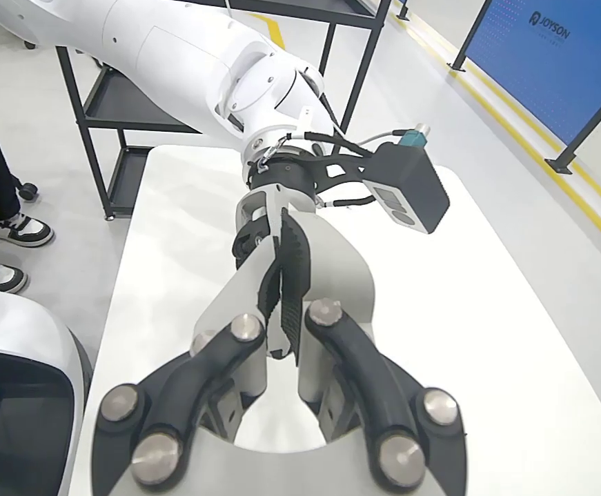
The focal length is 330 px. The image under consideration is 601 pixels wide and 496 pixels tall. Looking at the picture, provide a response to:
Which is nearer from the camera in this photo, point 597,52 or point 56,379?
point 56,379

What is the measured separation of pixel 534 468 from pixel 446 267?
242 millimetres

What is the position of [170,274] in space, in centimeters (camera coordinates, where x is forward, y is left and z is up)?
(39.4, 14.7, -2.8)

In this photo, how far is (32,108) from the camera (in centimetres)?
105.6

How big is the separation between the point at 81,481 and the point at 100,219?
2.549 feet

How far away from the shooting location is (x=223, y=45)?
0.28m

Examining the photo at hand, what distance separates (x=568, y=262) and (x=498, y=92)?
0.98 meters

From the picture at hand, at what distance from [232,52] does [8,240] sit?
82.3 cm

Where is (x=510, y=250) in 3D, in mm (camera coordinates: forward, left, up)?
(1108, -694, -8)

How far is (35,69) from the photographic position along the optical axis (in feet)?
3.86

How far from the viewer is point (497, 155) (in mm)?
1380

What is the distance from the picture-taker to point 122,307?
356 mm

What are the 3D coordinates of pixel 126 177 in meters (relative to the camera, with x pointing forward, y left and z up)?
(0.956, 0.499, 0.204)

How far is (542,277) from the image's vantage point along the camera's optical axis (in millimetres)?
1067

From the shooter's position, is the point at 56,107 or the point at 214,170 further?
the point at 56,107

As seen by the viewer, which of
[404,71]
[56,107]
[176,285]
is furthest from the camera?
[404,71]

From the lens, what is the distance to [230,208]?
0.48 meters

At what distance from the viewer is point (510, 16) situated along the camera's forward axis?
144.3 cm

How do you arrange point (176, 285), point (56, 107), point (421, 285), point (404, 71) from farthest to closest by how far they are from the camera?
point (404, 71) > point (56, 107) > point (421, 285) > point (176, 285)

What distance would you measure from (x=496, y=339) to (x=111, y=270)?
2.670 feet

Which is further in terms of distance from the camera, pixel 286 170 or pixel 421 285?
pixel 421 285

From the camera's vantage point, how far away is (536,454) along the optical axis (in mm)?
369

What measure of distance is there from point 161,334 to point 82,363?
33.7 cm
